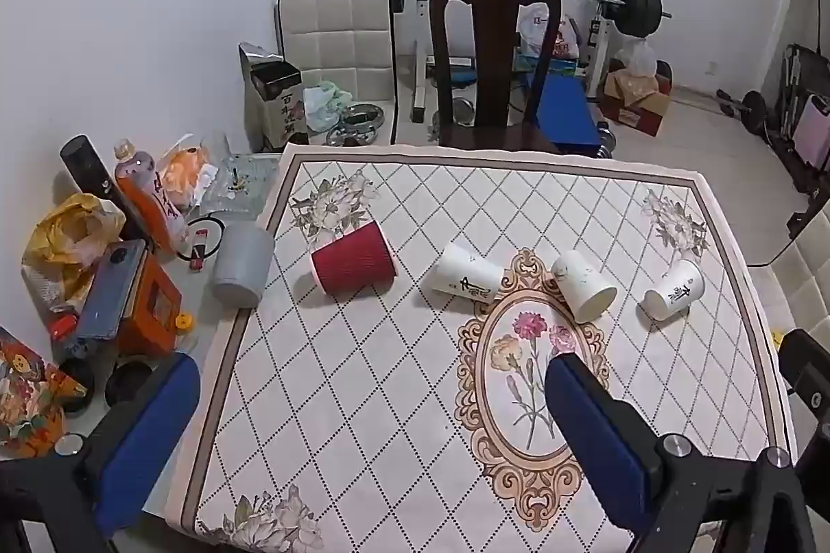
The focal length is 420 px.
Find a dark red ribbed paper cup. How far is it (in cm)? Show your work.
Location: (357, 260)
Edge pixels: (317, 281), (388, 247)
Size in pixels = sqrt((388 - 317)**2 + (281 - 247)**2) = 79 px
Actual size ~ 11.0 cm
Distance from the camera = focal length * actual size / size in pixels = 420 * 11.0 / 79 = 58.5 cm
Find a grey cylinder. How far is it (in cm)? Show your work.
Location: (246, 251)
Edge pixels: (231, 307), (253, 221)
Size in pixels = sqrt((253 - 231)**2 + (307 - 221)**2) = 89 px
Actual size ~ 13.1 cm
Distance from the camera = focal length * actual size / size in pixels = 420 * 13.1 / 89 = 61.8 cm
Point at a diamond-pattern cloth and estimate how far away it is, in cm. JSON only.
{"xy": [337, 406], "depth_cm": 50.5}
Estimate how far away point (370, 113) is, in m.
1.418
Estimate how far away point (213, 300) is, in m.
0.629
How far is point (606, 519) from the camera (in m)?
0.362
